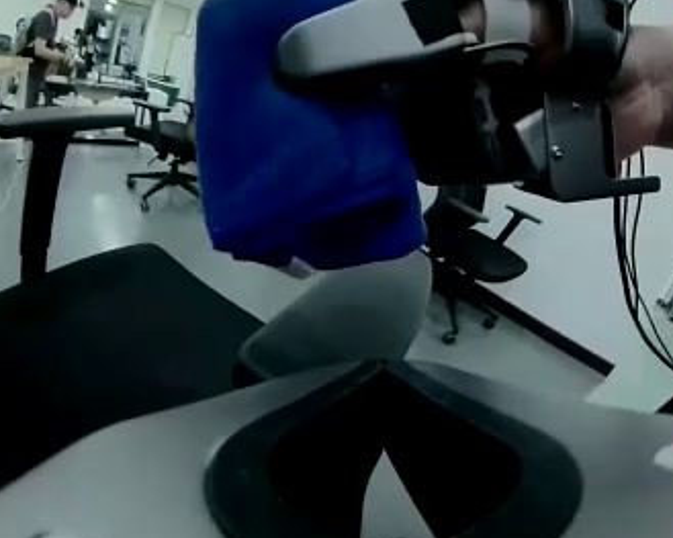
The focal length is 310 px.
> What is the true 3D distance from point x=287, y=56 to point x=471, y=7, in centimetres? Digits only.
8.3
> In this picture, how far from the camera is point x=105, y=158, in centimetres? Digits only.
230.4
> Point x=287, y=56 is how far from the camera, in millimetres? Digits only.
112
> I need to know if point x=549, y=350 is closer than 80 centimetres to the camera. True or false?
False
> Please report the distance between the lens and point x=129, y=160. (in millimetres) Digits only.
2406
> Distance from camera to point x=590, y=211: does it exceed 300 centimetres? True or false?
False
